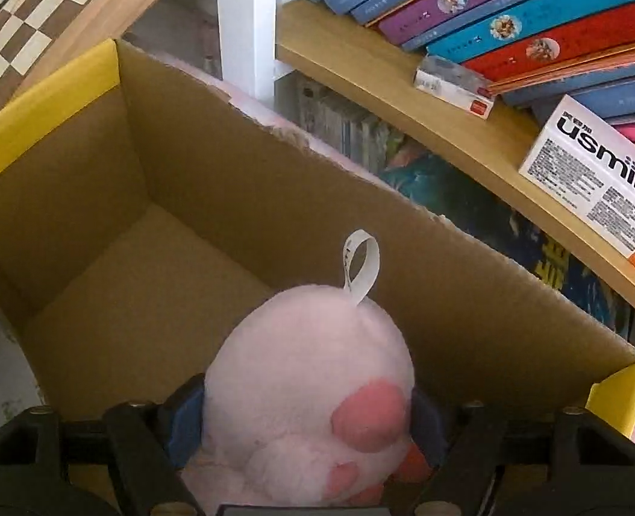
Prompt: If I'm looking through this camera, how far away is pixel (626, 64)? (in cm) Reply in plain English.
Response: From the viewpoint of this photo, pixel (626, 64) is 19.5 centimetres away.

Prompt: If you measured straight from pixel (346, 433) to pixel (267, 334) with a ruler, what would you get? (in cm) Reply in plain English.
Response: The distance separating pixel (346, 433) and pixel (267, 334) is roughly 3.5 centimetres.

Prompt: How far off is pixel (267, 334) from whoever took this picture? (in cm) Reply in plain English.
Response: The depth of pixel (267, 334) is 11.6 centimetres.

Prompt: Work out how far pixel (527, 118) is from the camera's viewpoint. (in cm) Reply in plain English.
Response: The distance from the camera to pixel (527, 118) is 27.2 centimetres.

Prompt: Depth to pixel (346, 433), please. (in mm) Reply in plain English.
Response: Pixel (346, 433) sits 95 millimetres from the camera.

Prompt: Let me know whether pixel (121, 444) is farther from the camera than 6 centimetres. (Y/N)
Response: Y

